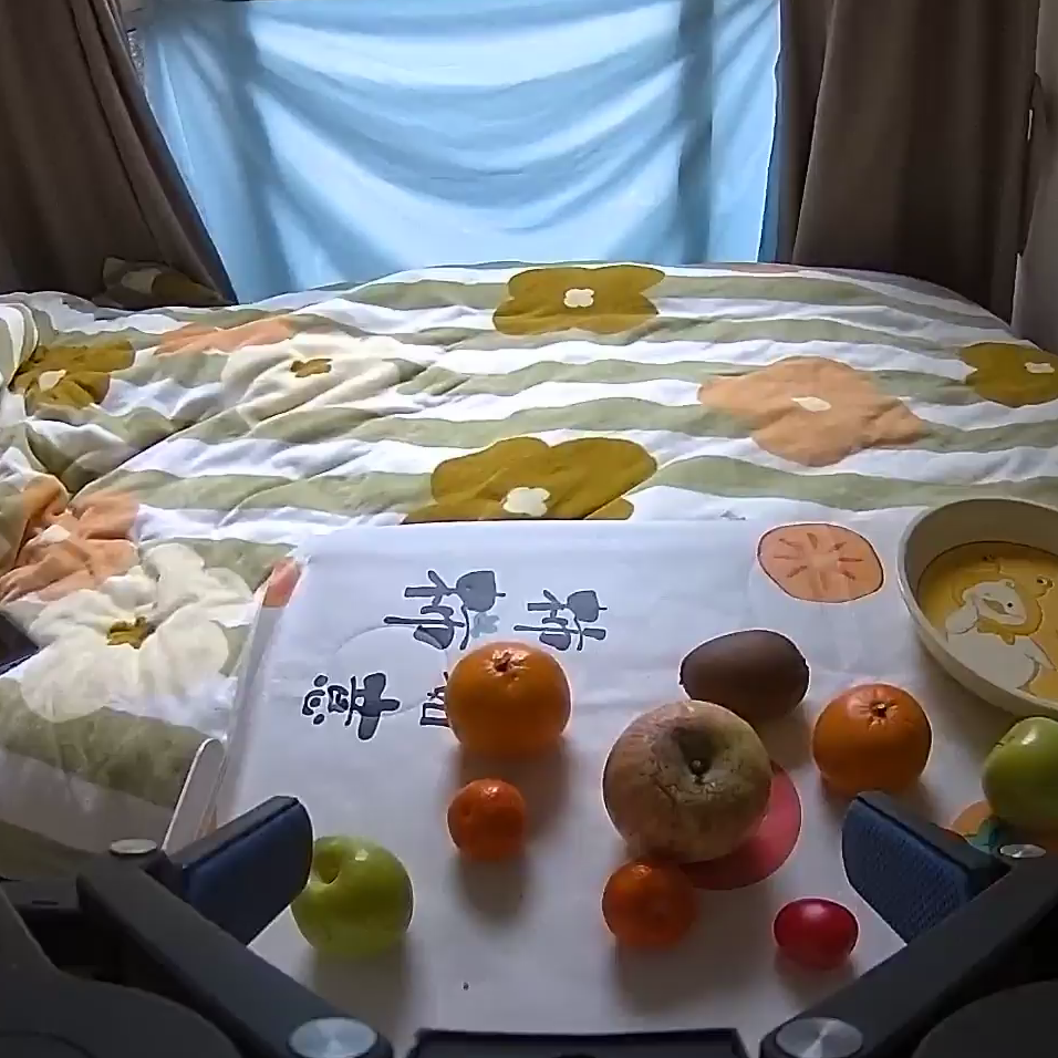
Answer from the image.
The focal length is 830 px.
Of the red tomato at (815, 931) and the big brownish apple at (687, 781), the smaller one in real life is the red tomato.
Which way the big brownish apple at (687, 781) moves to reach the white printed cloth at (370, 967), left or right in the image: left.
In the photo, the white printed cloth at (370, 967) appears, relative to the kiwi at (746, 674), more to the left.
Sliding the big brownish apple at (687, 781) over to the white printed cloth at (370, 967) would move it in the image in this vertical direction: down.
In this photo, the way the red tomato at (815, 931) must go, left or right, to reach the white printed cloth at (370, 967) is left.
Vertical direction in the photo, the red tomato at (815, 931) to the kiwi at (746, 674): up.
